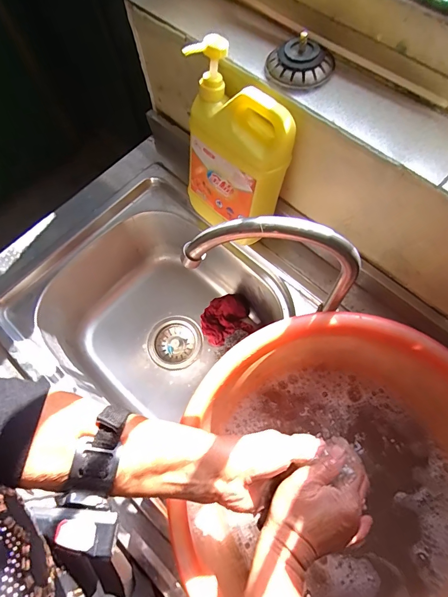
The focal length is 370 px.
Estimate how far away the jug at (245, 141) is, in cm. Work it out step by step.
Endpoints: (213, 33), (222, 223)
Physical size ≈ 26.1 cm
Apparent size = √((222 − 213)² + (223 − 33)²) = 190 px
Depth = focal length × physical size ÷ apparent size = 370 × 26.1 ÷ 190 = 50.8 cm
